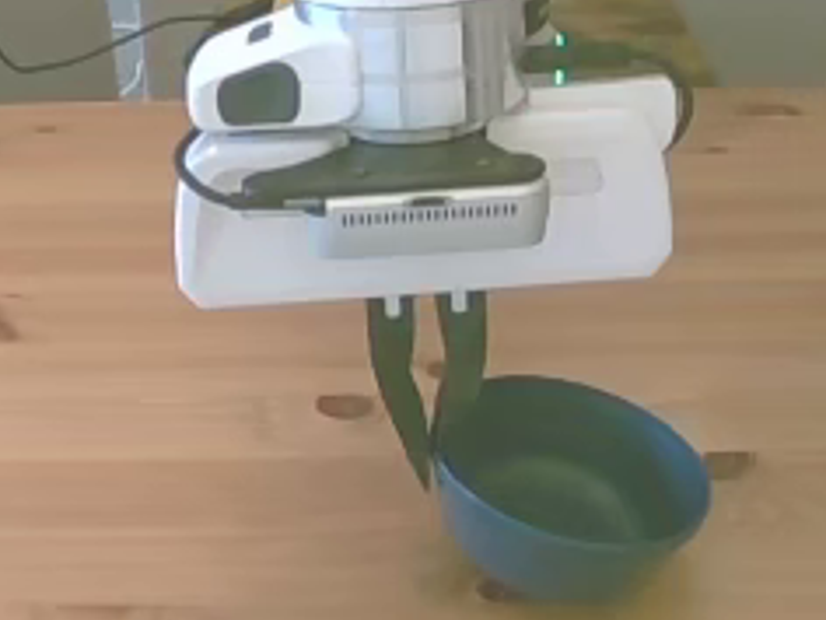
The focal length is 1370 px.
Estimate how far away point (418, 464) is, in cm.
58.3
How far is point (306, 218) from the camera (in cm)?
53.7
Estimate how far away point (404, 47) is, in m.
0.484
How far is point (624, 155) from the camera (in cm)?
52.4
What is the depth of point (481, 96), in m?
0.498
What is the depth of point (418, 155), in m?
0.511
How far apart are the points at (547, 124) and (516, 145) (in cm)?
1.4
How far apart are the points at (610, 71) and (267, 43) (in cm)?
13.3
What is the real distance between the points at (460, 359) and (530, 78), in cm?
12.0
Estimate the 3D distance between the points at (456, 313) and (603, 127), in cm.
9.7
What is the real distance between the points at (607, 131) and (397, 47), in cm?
9.4
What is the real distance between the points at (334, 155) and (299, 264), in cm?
4.8
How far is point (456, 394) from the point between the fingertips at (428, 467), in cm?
4.5
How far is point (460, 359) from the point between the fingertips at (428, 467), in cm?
6.1
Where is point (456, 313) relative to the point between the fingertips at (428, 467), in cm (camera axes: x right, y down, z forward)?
0.7, -7.0, -3.9
